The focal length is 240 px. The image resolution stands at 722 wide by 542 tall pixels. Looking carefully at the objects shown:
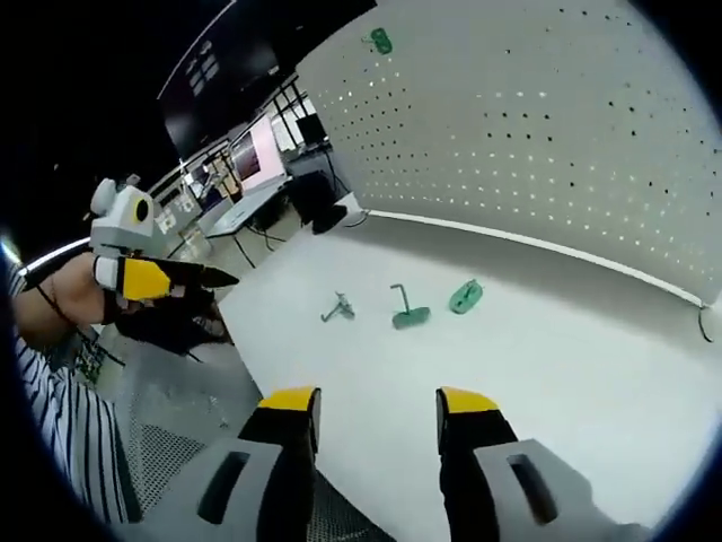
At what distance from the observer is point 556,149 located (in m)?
0.175

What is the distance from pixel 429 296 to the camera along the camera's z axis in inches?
11.34

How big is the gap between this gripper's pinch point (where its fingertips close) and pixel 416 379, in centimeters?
10.1

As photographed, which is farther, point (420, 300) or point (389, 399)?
point (420, 300)

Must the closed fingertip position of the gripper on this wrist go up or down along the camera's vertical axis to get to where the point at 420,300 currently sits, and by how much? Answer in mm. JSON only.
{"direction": "up", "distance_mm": 27}

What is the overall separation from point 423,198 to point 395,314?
20.8 cm

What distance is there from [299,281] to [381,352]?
23.2 cm

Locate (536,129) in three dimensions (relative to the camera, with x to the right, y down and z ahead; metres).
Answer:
(0.174, -0.161, 0.177)

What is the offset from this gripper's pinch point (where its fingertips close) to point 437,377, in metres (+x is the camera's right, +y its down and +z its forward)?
(0.047, 0.039, 0.080)

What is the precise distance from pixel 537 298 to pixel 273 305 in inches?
15.68

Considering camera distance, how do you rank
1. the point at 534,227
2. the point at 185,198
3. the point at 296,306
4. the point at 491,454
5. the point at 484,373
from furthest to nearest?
the point at 185,198, the point at 296,306, the point at 534,227, the point at 484,373, the point at 491,454

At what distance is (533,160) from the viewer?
207 mm

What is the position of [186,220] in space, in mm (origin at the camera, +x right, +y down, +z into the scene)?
(-4737, -1432, 4475)

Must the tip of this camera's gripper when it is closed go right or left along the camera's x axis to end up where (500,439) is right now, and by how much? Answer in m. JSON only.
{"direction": "right", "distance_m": 0.028}

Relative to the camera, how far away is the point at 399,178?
38.3cm

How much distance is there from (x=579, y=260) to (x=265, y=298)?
1.693ft

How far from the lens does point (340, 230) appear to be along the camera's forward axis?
51.1cm

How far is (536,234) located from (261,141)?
0.784 metres

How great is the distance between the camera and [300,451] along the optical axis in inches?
2.36

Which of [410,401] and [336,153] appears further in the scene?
[336,153]

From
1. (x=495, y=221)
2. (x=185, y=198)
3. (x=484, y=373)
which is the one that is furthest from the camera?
(x=185, y=198)

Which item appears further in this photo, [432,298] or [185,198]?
[185,198]

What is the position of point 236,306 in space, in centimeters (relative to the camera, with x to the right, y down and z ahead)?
(-29.3, 6.0, 43.8)

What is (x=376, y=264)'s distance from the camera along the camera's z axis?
14.65 inches

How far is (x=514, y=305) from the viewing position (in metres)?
0.231

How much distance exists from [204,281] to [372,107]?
1.109 feet

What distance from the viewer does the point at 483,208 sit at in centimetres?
30.9
